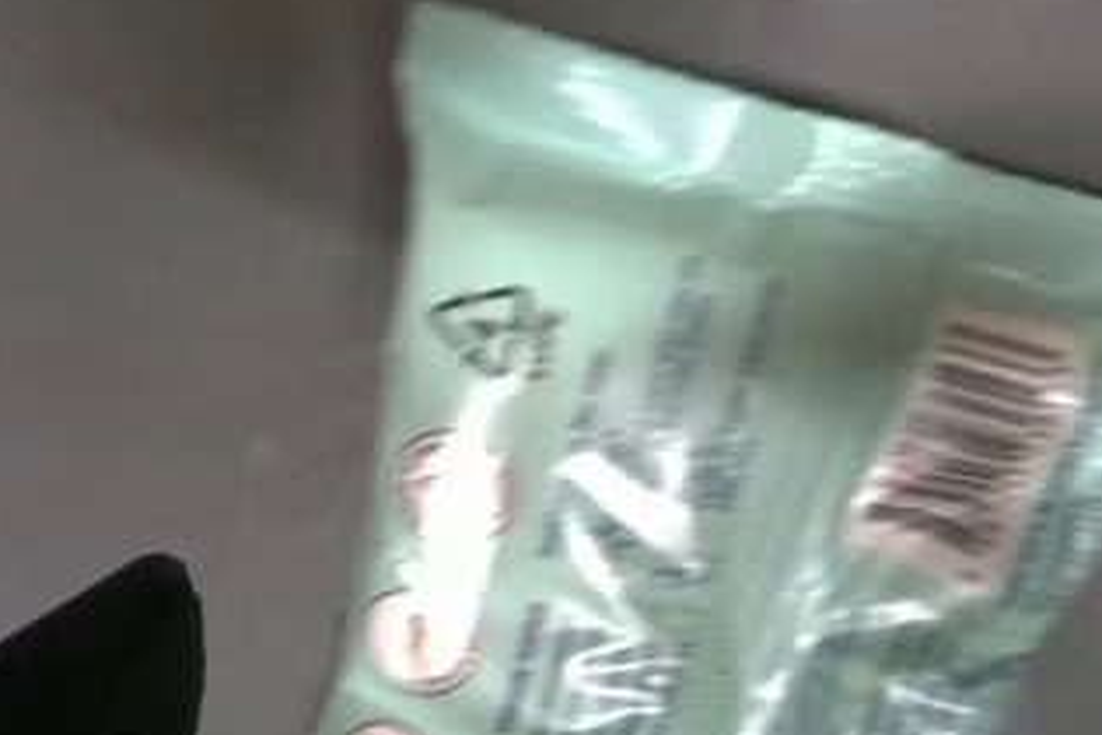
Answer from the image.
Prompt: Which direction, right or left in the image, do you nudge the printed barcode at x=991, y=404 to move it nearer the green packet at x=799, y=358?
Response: left

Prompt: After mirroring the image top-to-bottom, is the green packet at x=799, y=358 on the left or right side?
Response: right

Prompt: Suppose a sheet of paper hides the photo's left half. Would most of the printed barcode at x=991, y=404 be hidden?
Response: no

